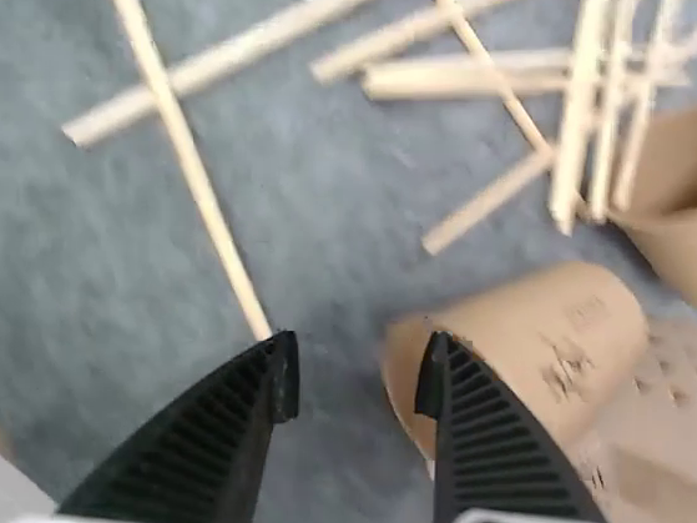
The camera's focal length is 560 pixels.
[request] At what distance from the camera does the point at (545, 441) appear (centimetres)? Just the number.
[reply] 9.7
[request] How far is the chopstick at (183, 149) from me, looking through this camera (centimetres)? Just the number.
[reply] 18.1
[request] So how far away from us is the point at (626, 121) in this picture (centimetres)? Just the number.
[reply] 28.0
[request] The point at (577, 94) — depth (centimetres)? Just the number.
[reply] 26.6
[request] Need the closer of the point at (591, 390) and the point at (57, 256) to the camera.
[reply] point at (57, 256)
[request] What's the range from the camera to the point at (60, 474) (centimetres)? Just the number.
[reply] 17.7
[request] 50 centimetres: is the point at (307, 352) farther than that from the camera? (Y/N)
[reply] N.
